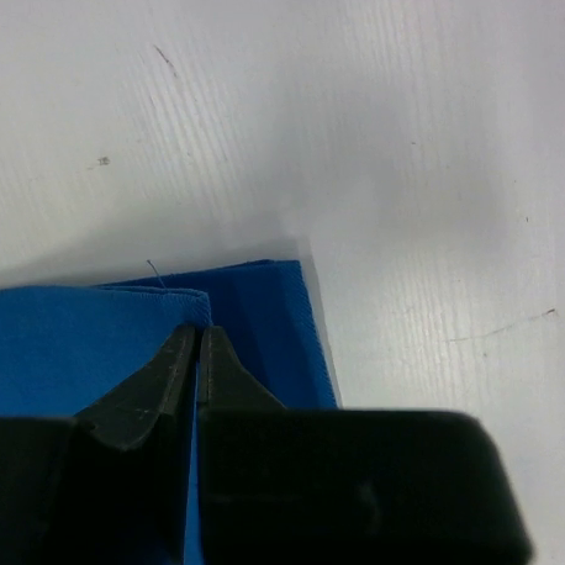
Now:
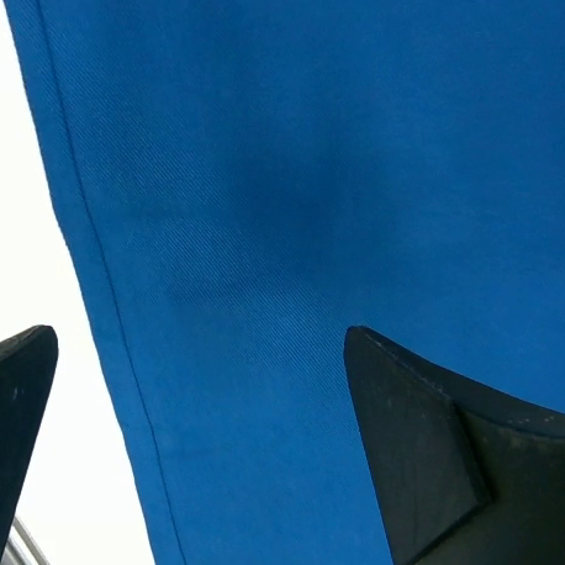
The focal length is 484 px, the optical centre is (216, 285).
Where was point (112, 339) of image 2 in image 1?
hidden
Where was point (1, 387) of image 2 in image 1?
on the gripper
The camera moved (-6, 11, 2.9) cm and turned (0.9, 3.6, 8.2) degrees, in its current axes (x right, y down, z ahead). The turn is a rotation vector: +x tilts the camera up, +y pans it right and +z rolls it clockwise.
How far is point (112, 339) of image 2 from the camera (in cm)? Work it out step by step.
Match in image 1: hidden, so can't triangulate
Estimated depth ~ 23.7 cm
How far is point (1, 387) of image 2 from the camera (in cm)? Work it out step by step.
Match in image 1: it moves with the camera, so can't triangulate
Estimated depth ~ 11.4 cm
